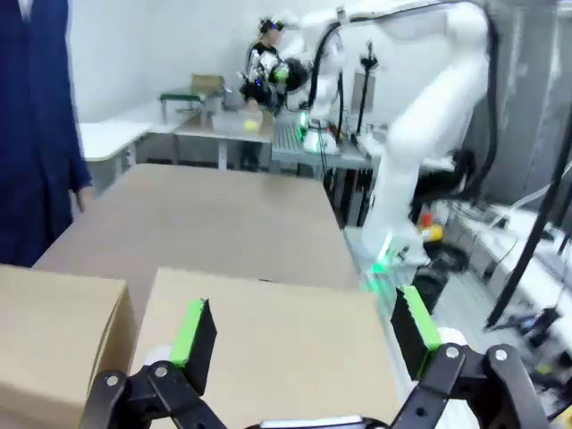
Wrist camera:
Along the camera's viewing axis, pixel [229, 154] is 1.857m out.
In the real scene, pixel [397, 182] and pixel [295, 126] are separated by 1.842m, point to point.
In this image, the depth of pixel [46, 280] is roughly 0.322m.
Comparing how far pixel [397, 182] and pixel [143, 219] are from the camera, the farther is pixel [397, 182].
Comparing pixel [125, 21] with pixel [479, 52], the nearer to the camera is pixel [479, 52].
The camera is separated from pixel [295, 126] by 2.501m.
